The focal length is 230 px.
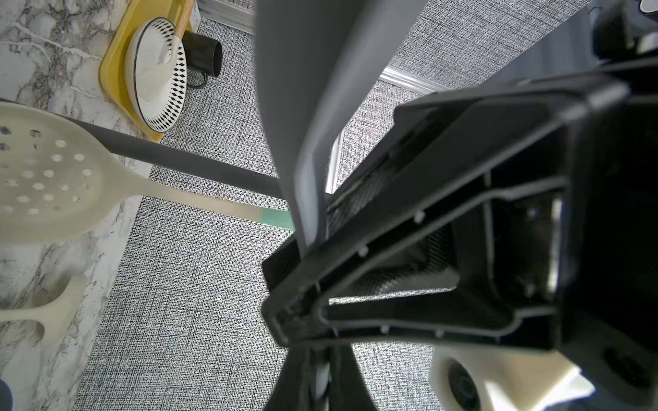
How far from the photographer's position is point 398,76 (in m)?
0.839

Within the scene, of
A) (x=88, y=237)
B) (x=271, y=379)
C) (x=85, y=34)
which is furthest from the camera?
(x=271, y=379)

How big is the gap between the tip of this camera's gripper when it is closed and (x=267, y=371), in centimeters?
60.5

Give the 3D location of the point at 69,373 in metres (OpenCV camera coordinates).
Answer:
(-0.489, 0.317, 0.448)

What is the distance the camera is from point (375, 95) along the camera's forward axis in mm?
836

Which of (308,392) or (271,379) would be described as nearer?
(308,392)

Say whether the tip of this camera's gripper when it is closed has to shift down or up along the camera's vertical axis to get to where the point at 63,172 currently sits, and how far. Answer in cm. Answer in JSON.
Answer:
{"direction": "up", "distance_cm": 7.1}

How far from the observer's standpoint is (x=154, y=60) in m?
0.479

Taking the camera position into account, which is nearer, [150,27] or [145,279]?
[150,27]

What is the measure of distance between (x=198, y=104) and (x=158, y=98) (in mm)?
151

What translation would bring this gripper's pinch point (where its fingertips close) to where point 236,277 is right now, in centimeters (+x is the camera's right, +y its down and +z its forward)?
(-21.6, 13.7, 49.5)

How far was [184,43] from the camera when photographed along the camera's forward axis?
0.562 m

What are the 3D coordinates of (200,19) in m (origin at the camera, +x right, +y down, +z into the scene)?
(-0.372, -0.522, 0.714)

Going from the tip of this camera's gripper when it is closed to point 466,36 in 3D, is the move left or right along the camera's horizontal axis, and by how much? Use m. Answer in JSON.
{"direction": "right", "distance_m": 0.443}

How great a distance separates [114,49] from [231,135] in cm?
31.2

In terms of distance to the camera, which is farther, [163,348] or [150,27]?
[163,348]

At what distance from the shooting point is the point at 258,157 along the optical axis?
696 millimetres

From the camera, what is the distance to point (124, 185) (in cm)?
18.3

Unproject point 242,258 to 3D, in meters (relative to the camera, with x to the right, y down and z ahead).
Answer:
(-0.207, 0.146, 0.611)

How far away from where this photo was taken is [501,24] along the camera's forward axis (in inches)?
25.49

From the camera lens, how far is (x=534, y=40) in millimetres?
678

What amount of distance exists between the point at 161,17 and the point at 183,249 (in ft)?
1.519

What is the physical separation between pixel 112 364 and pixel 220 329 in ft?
0.678

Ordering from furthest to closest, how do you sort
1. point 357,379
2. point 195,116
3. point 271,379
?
point 195,116 → point 271,379 → point 357,379

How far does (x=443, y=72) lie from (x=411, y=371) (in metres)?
0.926

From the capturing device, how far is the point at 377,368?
0.644 m

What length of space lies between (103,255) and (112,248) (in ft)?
0.089
